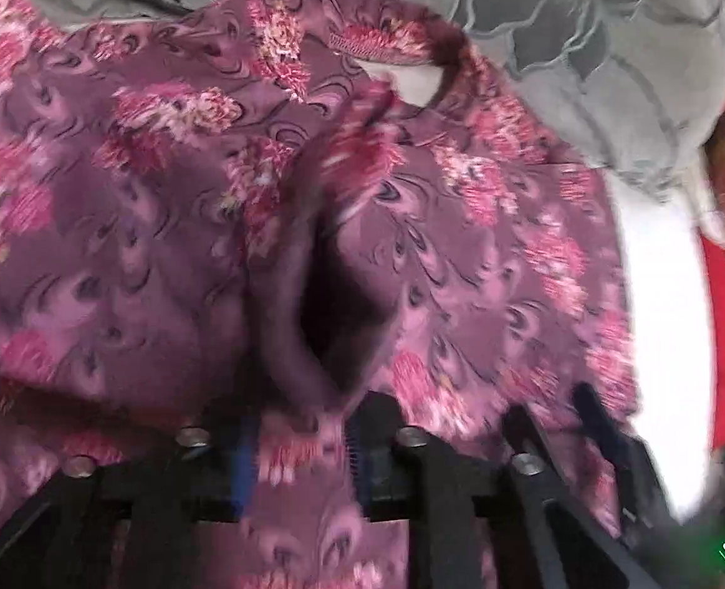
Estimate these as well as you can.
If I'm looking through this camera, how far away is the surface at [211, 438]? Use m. Roughly 0.080m.
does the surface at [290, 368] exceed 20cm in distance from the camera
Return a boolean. False
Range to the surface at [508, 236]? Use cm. 20.6cm or so.
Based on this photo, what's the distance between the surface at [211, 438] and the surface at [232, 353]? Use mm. Approximately 58mm.
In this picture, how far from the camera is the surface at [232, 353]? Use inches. 5.3in, roughly.
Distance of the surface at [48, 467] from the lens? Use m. It's about 0.094m away.
